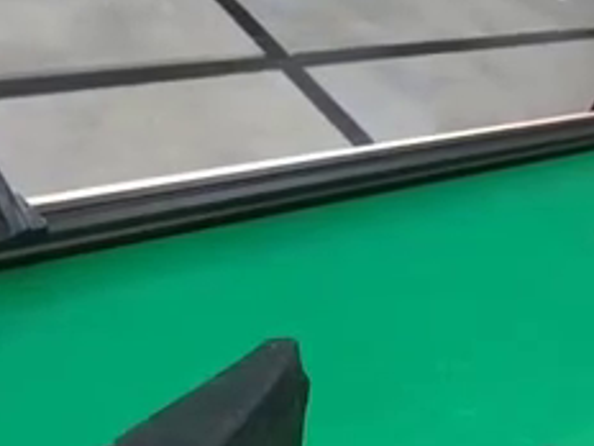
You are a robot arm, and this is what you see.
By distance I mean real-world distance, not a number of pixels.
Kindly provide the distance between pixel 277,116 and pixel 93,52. about 0.314m
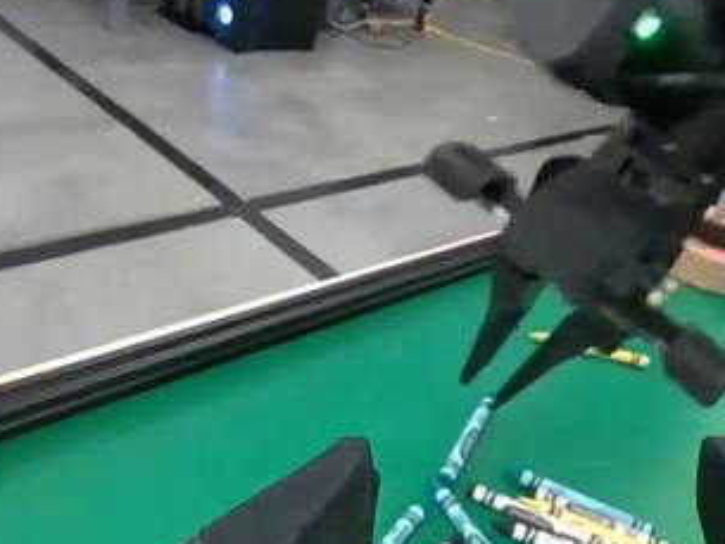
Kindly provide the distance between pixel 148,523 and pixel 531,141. about 1.972m
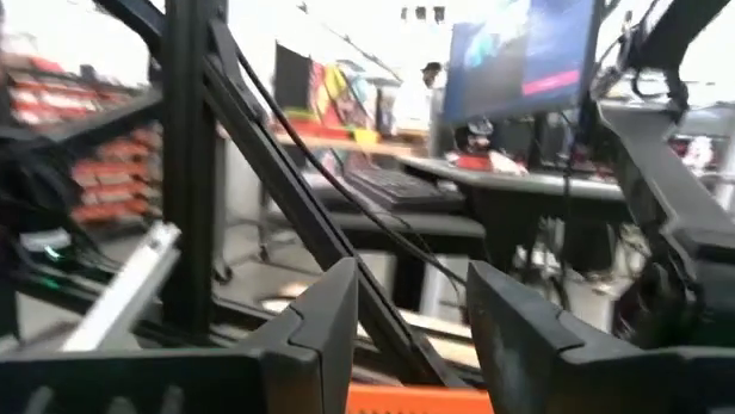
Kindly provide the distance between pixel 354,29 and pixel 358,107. about 0.687m
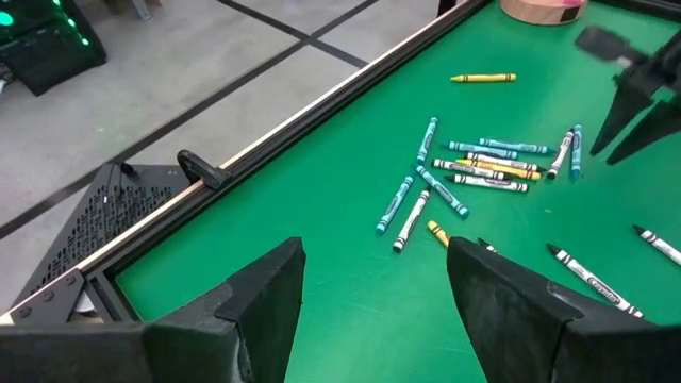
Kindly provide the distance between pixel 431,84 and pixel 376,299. about 0.320m
